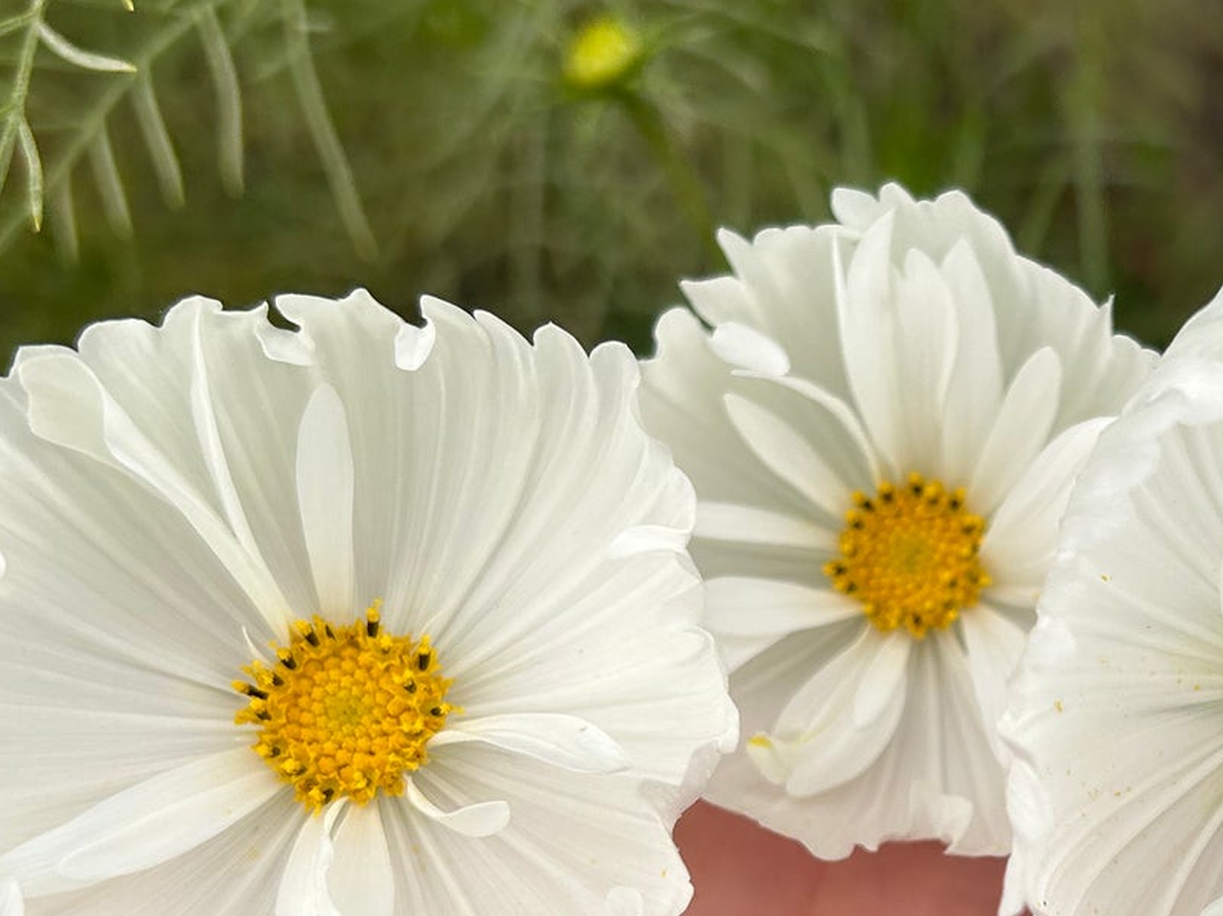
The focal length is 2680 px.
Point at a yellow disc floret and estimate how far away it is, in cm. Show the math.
Location: (344, 708)
Opposite edges: (252, 737), (448, 679)
Apparent size = √((448 − 252)² + (737 − 679)²) = 204 px
Real size ≈ 1.6 cm
Distance from the camera = focal length × real size / apparent size = 2680 × 1.6 / 204 = 21.0 cm
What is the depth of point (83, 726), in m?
0.202
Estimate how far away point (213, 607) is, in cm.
20.7
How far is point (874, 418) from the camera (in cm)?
21.1
